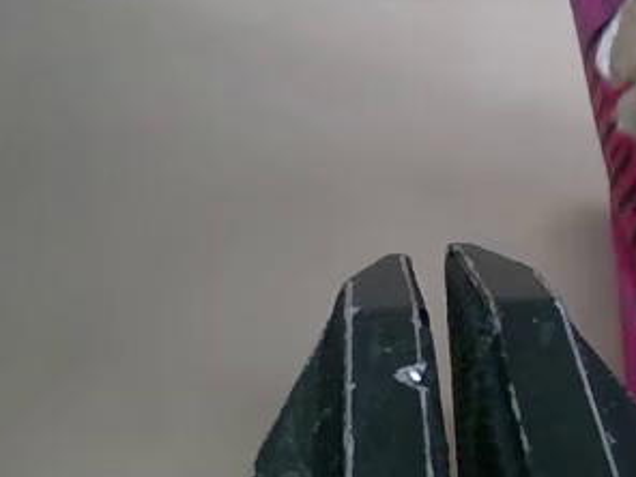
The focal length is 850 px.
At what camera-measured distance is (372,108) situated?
0.13 meters

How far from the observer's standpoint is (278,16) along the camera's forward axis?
0.467 ft

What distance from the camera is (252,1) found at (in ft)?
0.47

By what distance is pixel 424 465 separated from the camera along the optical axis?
61 mm

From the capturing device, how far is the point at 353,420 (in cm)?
6.5

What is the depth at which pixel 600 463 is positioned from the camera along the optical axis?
0.208ft

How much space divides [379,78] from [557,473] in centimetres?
8.5

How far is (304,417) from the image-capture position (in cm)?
6.9

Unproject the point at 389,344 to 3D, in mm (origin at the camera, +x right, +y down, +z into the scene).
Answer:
(6, 9, 74)

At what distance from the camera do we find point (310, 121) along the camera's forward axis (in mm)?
131

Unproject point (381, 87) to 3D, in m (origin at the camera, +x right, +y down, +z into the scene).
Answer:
(0.010, -0.024, 0.135)

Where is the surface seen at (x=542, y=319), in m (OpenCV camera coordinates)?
(0.022, 0.008, 0.081)

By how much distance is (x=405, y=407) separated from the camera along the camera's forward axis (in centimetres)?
6.6
